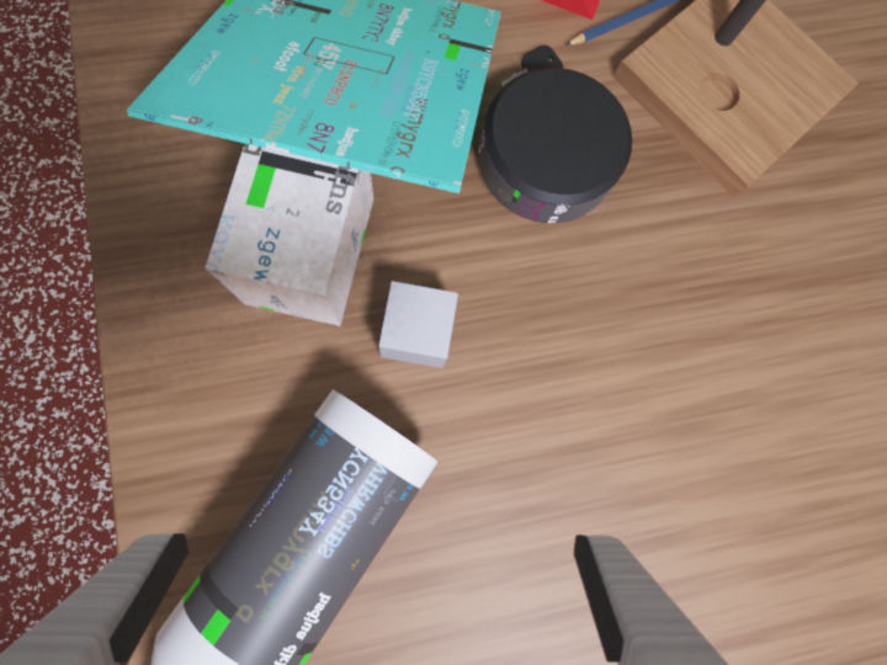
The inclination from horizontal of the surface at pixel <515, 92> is 1°.
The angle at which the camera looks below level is 78°.
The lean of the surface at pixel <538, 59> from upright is 90°.
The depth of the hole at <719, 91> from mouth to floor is 0.7 cm.
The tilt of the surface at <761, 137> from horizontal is 0°.
